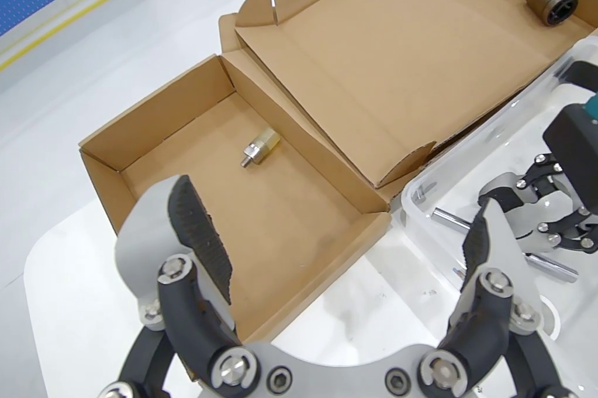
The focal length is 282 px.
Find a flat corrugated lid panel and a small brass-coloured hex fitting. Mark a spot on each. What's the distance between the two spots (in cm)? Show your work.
Flat corrugated lid panel: at (383, 63), depth ≈ 35.3 cm
Small brass-coloured hex fitting: at (257, 147), depth ≈ 35.2 cm
Offset in the image plane ≈ 19.0 cm
Depth offset = 35.3 - 35.2 = 0.1 cm
Distance = √(offset in the image plane² + depth offset²) = √(19.0² + 0.1²) = 19.0 cm
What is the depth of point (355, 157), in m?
0.28
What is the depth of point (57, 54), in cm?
170.7
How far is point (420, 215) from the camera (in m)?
0.23
